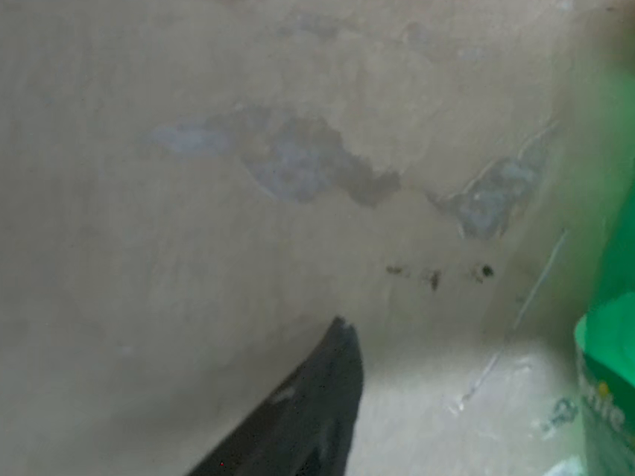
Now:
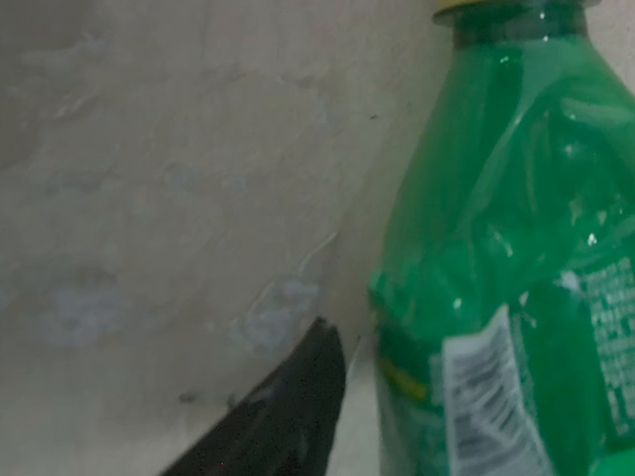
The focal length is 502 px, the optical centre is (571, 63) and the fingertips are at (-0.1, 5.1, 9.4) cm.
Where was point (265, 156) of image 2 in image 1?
[503, 31]
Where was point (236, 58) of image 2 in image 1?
out of view
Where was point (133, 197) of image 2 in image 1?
[369, 52]
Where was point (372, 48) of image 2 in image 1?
out of view
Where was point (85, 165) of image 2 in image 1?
[324, 10]
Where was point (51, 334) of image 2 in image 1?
[265, 185]
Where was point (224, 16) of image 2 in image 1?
out of view
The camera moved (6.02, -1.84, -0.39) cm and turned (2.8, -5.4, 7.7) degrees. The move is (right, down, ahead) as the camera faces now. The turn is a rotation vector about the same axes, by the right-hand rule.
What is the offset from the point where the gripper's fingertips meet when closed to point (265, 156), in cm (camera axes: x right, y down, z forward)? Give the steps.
In image 1: (503, 31)
Lens distortion: small
Corrected for the turn = (503, 31) rotated by (-2.8, 5.4, -7.7) degrees = (549, 62)
Disparity in x = 549 - 265 = 284 px
Pixels from centre = 549 - 571 = -22 px
Depth = (focal length * move right - pixels from centre * move ahead) / disparity = (502 * 6.02 - (-22) * (-0.39)) / 284 = (3022.04 - 8.58) / 284 = 3013.46 / 284 = 10.6 cm
Right of the camera ~ -6.4 cm
Down from the camera ~ 1.8 cm
Offset = (right, down, depth) - fingertips = (-6.4, 1.8, 10.6) - (-0.1, 5.1, 9.4) = (-6.3, -3.3, 1.2) cm
Is that point where the fingertips would close? no
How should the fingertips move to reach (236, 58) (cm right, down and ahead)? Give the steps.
In image 1: out of view, so can't triangulate
Estimated depth ~ 10.4 cm
Right of the camera = (x - centre x) * depth / focal length = (236 - 571) * 10.4 / 502 = -6.9 cm
Down from the camera = (y - centre y) * depth / focal length = (58 - 63) * 10.4 / 502 = -0.1 cm
Offset = (right, down, depth) - fingertips = (-6.9, -0.1, 10.4) - (-0.1, 5.1, 9.4) = (-6.8, -5.2, 1.0) cm
Is that point where the fingertips would close? no
